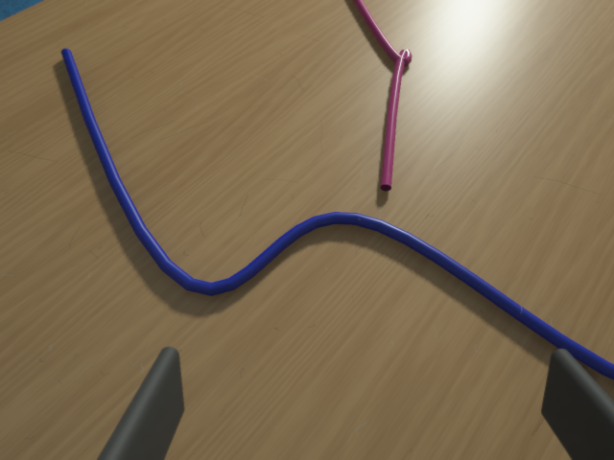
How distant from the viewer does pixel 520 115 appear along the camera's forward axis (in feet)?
0.81

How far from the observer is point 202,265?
0.651 feet

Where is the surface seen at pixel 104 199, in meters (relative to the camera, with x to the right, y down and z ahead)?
(-0.092, -0.014, 0.218)

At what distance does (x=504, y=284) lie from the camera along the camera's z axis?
193 mm

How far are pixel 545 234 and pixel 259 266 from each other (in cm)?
12.7

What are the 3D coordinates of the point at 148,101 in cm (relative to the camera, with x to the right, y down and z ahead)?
(-8.5, -6.9, 25.4)

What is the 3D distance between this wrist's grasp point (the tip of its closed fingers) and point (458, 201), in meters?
0.14

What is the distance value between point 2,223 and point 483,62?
0.26m

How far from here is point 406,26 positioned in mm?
292

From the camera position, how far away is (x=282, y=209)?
214mm

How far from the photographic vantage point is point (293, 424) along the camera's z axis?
16.4cm

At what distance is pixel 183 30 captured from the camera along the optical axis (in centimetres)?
28.9

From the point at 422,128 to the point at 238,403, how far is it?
0.528ft

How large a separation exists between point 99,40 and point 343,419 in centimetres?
25.4

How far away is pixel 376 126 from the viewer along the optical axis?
0.799 ft

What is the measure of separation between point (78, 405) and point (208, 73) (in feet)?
0.59

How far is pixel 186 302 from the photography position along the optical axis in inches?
7.46

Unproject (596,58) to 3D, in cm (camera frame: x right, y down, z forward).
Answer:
(17.3, -10.2, 27.5)

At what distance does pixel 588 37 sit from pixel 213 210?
254 millimetres
